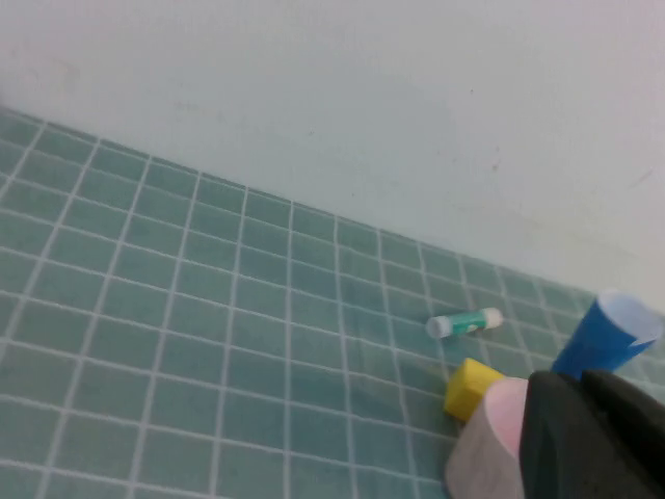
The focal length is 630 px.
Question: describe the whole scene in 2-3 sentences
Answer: A green surface marked with a light grid fills most of the lower view, with a plain pale backdrop behind it. Toward the right are a small teal and white cylinder, a yellow block-like object, a pale pinkish cup and a blue cylinder. A dark part of the gripper shows in the bottom right corner.

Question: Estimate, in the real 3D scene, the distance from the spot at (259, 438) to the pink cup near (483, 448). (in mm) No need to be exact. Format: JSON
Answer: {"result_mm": 150}

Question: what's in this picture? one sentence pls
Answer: A gridded green surface with a few small objects at the right, including a pale pinkish cup, a yellow block-like piece and a blue cylinder, with a dark gripper part in the corner.

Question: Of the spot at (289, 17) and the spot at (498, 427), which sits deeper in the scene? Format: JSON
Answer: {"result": "spot at (289, 17)"}

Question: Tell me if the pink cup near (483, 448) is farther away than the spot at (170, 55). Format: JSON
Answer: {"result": false}

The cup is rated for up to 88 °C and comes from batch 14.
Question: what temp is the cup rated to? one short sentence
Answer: The cup is rated for up to 88 °C.

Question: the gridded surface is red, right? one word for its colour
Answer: Green.

